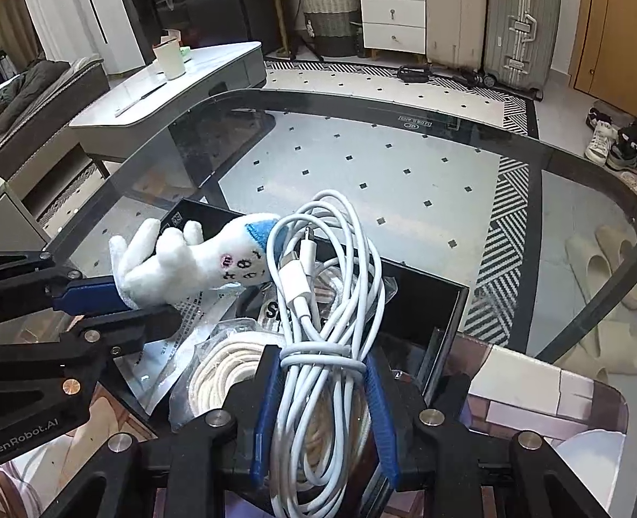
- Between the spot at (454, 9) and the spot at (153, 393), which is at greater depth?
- The spot at (454, 9).
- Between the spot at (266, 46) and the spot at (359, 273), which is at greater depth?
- The spot at (266, 46).
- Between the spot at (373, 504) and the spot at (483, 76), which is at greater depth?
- The spot at (483, 76).
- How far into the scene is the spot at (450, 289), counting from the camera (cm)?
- Approx. 13.8 cm.
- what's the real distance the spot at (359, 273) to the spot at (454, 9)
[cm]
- Approx. 168.6 cm.
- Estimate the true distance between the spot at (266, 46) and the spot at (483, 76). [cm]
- Approx. 136.3 cm.
